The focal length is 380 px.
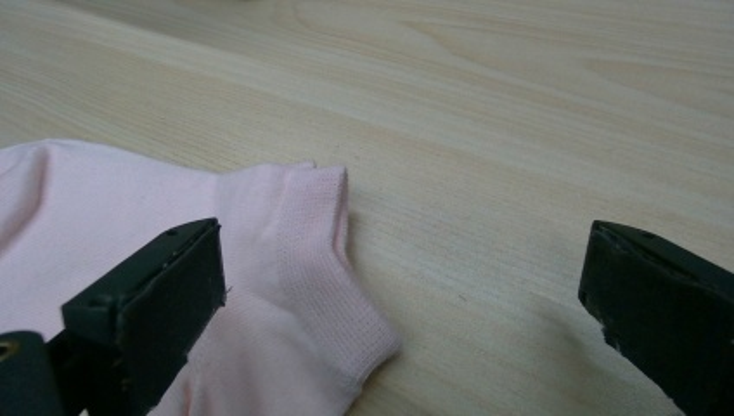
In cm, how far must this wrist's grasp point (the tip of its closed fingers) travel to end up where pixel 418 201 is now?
2.5

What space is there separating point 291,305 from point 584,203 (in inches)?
3.99

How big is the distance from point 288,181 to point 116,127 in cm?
10.5

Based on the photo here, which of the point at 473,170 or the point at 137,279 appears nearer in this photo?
the point at 137,279

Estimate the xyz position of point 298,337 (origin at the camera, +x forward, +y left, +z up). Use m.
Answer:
(0.112, 0.020, -0.039)

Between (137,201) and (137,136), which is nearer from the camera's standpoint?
(137,201)

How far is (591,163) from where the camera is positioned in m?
0.13

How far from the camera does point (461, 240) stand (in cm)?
12.3

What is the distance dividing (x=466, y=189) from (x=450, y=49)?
0.264 feet

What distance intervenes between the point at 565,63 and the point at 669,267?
12.6 centimetres

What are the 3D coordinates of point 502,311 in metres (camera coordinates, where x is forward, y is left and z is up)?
(0.110, -0.040, -0.030)

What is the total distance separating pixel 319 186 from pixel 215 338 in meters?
0.06

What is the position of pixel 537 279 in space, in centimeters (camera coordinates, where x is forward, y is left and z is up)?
(11.3, -5.2, -2.2)

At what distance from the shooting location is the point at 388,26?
0.19 metres

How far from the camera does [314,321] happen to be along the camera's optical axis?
114 millimetres

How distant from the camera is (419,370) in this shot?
0.341 feet

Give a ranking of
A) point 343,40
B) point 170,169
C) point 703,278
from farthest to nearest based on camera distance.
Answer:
point 343,40 → point 170,169 → point 703,278

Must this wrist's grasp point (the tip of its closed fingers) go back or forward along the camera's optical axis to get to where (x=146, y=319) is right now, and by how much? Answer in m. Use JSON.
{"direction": "back", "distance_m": 0.051}

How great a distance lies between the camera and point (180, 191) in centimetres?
14.9

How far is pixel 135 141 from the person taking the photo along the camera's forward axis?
17.0cm

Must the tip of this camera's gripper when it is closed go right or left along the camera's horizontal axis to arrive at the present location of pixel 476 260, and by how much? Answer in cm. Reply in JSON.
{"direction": "right", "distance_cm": 2.6}

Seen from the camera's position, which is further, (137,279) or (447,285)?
(447,285)

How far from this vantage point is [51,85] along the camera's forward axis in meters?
0.20

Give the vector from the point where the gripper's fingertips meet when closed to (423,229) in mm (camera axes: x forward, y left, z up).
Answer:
(15, -10, -1)

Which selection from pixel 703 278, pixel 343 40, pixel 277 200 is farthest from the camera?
pixel 343 40

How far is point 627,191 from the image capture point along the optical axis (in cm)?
12.5

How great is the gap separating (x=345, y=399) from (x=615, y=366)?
0.236 feet
